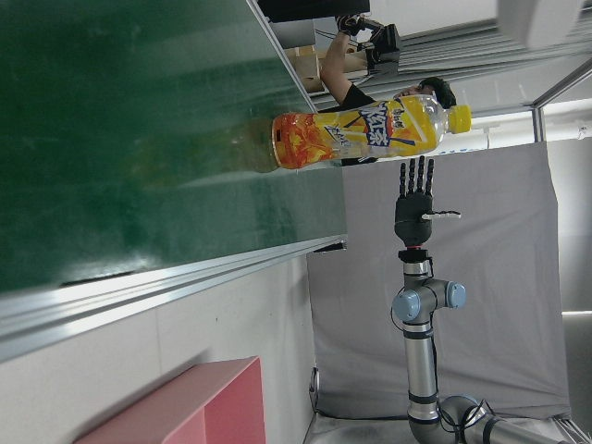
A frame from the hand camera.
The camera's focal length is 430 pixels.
Prompt: How far back from the lens is the spot at pixel [168, 327]? No need to be exact. Write numbers in words.
Response: Sixty-three centimetres

Prompt: Any idea how far the spot at pixel [168, 327] is from the spot at pixel [92, 383]? No need to be exact. Write numbers in words.
Response: Eighteen centimetres

Prompt: Estimate the distance from the camera to the spot at pixel [527, 227]. No need to be exact. Write numbers in words.
Response: One hundred fifty-seven centimetres

Prompt: Give the depth of the spot at pixel [43, 378] relative to the camera. No need to be exact. Write numbers in words.
Response: Forty centimetres

Prompt: Give the 3D distance separating the spot at pixel [527, 227] and the spot at pixel [43, 378]. No need to be exact. Write numbers in words.
Response: One hundred sixty centimetres

